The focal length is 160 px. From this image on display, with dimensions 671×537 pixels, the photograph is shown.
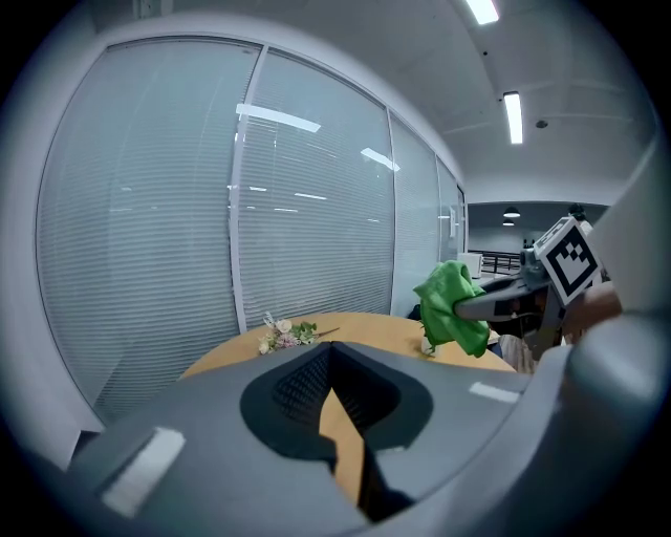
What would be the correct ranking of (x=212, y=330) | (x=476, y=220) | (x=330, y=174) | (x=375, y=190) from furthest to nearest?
(x=476, y=220)
(x=375, y=190)
(x=330, y=174)
(x=212, y=330)

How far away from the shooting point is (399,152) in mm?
1189

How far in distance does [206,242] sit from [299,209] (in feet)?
1.441

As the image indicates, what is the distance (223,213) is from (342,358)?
0.693 meters

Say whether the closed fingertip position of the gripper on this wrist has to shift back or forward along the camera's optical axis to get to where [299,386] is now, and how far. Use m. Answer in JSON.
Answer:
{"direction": "back", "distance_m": 0.041}

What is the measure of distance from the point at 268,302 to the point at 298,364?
68.5cm

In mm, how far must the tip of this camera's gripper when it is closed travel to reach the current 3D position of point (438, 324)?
174

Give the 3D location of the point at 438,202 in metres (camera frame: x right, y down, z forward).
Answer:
(1.401, -0.839, 1.778)

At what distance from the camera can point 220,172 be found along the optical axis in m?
0.513

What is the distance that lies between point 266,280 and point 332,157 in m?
0.764

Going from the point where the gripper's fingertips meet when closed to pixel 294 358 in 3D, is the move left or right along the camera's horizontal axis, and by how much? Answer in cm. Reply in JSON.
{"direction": "left", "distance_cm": 3.0}

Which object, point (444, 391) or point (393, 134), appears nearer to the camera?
point (444, 391)

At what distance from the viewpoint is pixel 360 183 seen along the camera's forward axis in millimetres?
945

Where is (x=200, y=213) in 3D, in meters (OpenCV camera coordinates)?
(-0.513, -0.207, 0.495)

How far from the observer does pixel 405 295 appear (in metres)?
1.394

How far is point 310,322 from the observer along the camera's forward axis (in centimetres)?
70.5

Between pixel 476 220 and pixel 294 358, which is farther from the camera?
pixel 476 220

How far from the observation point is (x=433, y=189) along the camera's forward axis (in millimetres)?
1657

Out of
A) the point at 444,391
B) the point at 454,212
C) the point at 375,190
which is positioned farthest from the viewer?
the point at 454,212

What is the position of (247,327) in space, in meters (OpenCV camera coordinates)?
(-0.381, 0.277, 0.637)

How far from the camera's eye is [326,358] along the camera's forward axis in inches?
3.76

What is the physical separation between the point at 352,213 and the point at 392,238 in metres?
0.448

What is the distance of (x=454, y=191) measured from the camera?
7.458 feet

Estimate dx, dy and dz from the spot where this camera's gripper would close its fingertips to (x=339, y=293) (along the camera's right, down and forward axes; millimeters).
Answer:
(31, 106, 817)

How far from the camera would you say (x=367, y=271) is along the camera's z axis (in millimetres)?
1055

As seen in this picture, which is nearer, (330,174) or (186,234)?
(186,234)

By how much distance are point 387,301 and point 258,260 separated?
1.013 meters
